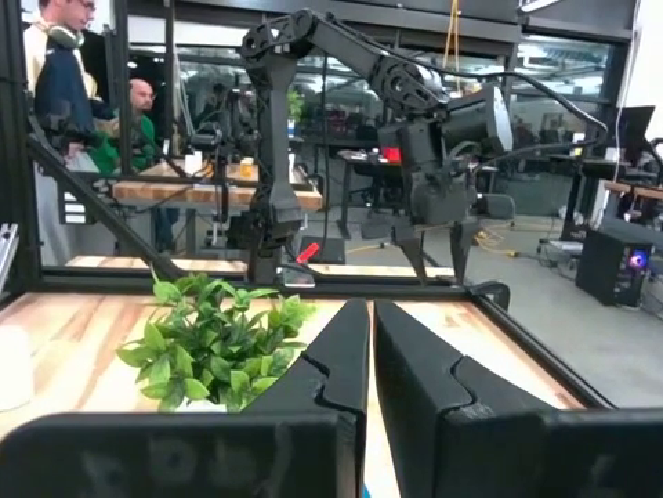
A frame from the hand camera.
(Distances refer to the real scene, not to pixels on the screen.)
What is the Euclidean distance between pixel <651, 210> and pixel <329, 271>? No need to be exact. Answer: 136 inches
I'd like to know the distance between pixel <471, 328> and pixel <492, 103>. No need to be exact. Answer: 14 inches
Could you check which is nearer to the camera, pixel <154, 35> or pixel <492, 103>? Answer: pixel <492, 103>
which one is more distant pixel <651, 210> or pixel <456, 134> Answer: pixel <651, 210>
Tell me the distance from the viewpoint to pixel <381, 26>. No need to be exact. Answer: 177 inches
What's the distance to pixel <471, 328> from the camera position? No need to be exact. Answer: 27 inches
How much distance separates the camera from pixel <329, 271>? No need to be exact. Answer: 34 inches
